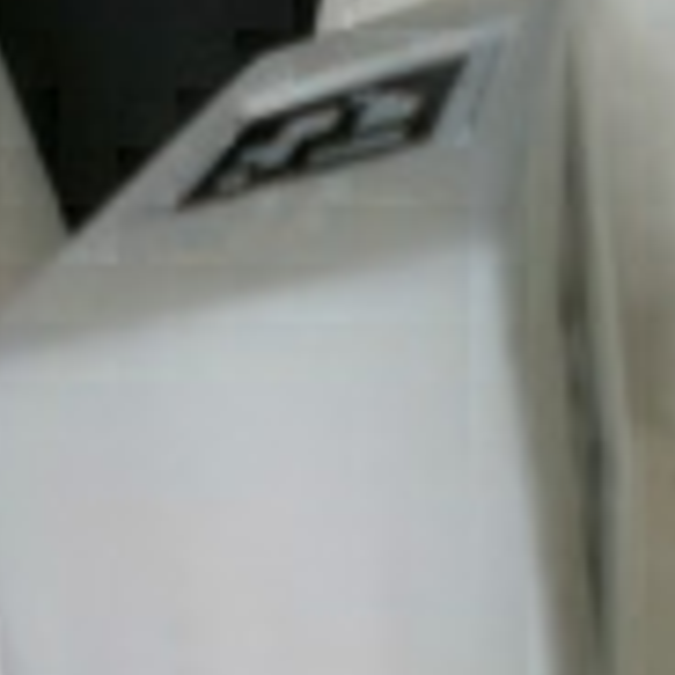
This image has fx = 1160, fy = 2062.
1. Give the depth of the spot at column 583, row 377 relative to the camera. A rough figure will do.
4 inches
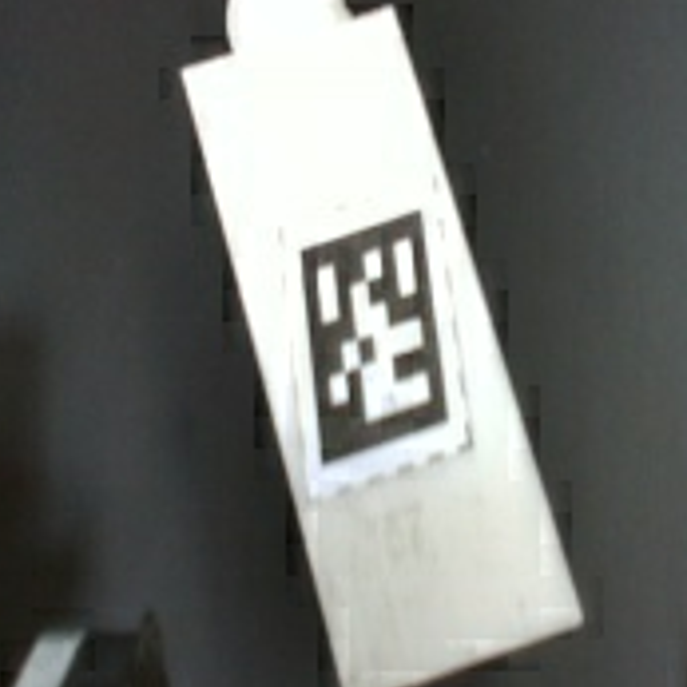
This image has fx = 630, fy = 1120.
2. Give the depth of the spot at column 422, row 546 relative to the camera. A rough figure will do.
4 inches
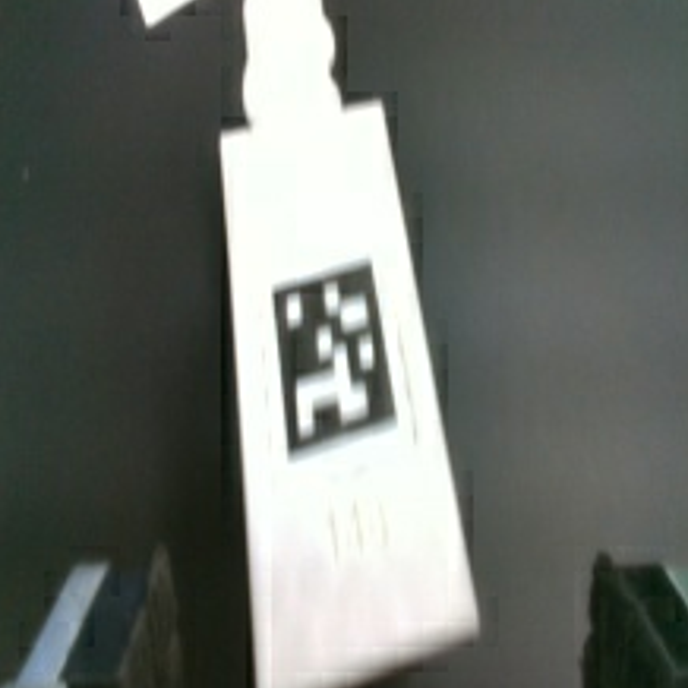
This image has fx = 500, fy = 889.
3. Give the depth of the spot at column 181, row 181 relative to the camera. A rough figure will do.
6 inches
